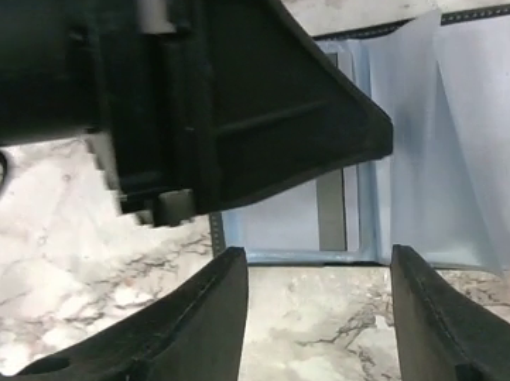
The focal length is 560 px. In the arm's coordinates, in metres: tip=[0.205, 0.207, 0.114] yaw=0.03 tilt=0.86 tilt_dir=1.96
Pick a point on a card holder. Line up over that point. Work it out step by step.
Card holder: at (464, 192)
Going straight down, the gripper lands at: (409, 217)
Offset right in the image ≈ 0.023 m
Offset up in the image ≈ 0.011 m
Image right, in the arm's axes = (cos(yaw), sin(yaw)) = (cos(0.03), sin(0.03)) = (1.000, 0.030)
Image up, in the arm's axes = (-sin(yaw), cos(yaw)) = (-0.030, 1.000)
Move = offset right × image right + offset up × image up = 0.023 × (1.000, 0.030) + 0.011 × (-0.030, 1.000) = (0.023, 0.012) m
Target = tip + move = (0.205, 0.207) + (0.023, 0.012) = (0.228, 0.219) m
Distance to move = √(0.023² + 0.012²) = 0.026 m
Already lined up (within 0.02 m)? 0.026 ≥ 0.02, so no
